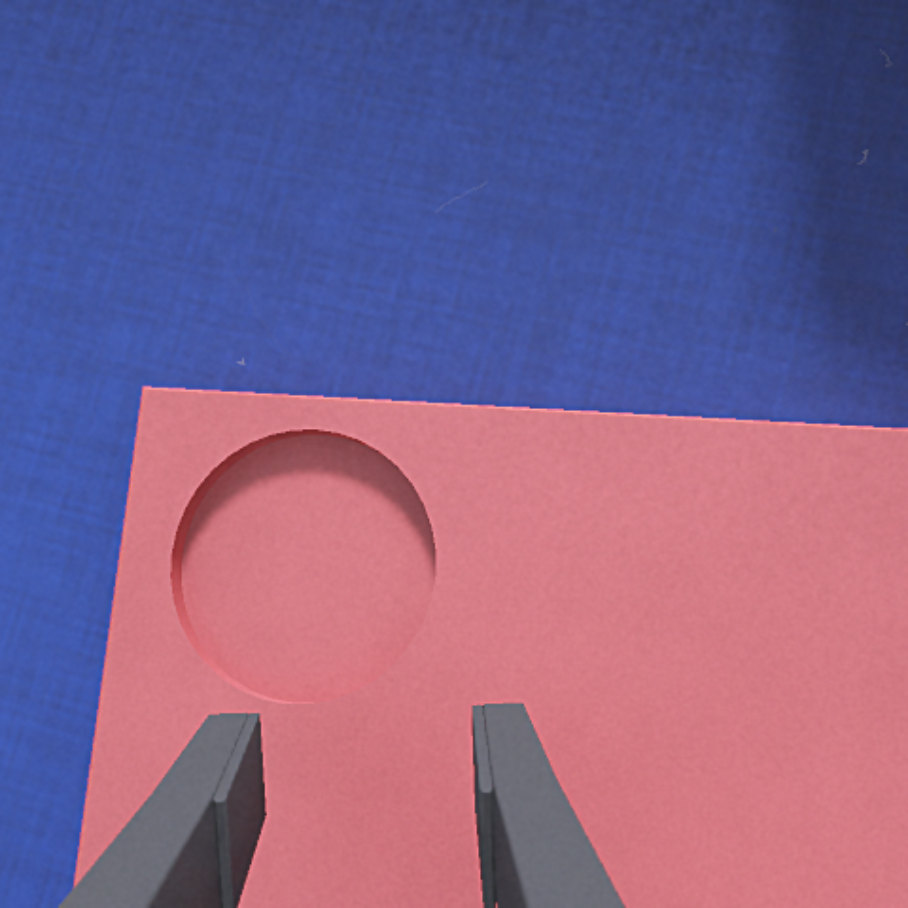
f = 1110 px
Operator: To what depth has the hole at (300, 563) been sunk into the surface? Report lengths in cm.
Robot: 0.5cm
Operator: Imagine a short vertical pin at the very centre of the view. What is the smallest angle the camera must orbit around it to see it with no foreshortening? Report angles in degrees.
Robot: 77 degrees
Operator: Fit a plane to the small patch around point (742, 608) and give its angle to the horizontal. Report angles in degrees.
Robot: 0 degrees
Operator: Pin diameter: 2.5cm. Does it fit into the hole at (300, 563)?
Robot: yes
